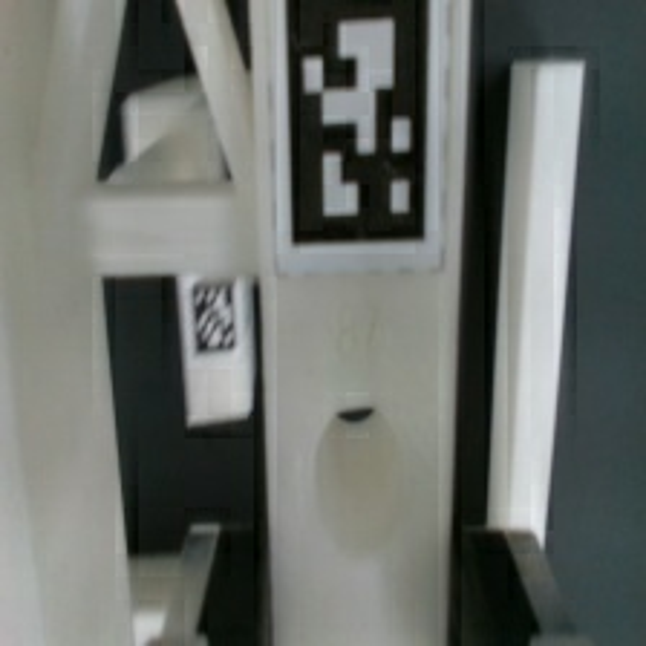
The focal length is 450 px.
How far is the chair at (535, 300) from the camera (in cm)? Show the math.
True size ≈ 3.0 cm
Edges: (501, 298), (564, 302)
Apparent size = √((564 - 501)² + (302 - 298)²) = 63 px
Depth = focal length · true size / apparent size = 450 · 3.0 / 63 = 21.4 cm
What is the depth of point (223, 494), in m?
0.272
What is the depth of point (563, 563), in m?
0.285
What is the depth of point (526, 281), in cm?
22.0
